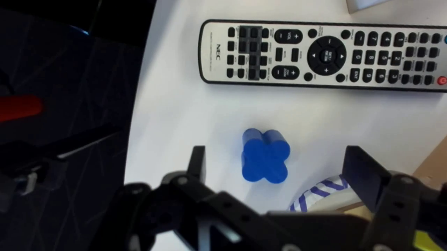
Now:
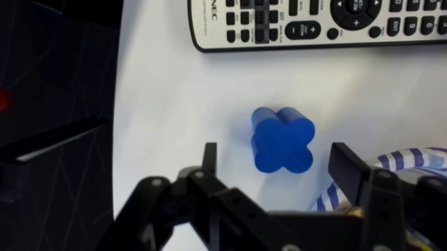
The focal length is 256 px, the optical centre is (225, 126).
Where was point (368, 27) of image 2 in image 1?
[336, 73]
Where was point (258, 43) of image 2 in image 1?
[251, 79]
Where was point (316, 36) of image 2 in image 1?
[296, 78]
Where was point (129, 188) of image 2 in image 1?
hidden
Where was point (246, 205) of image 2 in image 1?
on the gripper
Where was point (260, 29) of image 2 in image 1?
[252, 69]
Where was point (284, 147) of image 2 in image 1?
[265, 162]
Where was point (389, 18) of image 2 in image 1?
[351, 69]
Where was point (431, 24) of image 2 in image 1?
[383, 75]
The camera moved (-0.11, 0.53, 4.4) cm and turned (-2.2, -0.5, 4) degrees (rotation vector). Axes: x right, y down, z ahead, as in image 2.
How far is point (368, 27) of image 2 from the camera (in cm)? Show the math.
Match in image 1: (336, 73)
Lens distortion: small
Corrected for the turn = (336, 73) rotated by (2.2, 0.5, -4) degrees = (335, 55)
Parallax in x = 335 - 368 = -33 px
Pixels from centre = 335 - 225 = 110 px
Depth = (focal length * move right - pixels from centre * move ahead) / parallax = (256 * (-0.11) - 110 * 4.4) / (-33) = (-28.16 - 484) / (-33) = -512.16 / (-33) = 15.5 cm
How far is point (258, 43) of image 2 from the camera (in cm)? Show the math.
Match in image 1: (251, 79)
Lens distortion: small
Corrected for the turn = (251, 79) rotated by (2.2, 0.5, -4) degrees = (250, 67)
Parallax in y = 67 - 43 = 24 px
Pixels from centre = 67 - 126 = -59 px
Depth = (focal length * move down - pixels from centre * move ahead) / parallax = (256 * 0.53 - (-59) * 4.4) / 24 = (135.68 - (-259.6)) / 24 = 395.28 / 24 = 16.5 cm
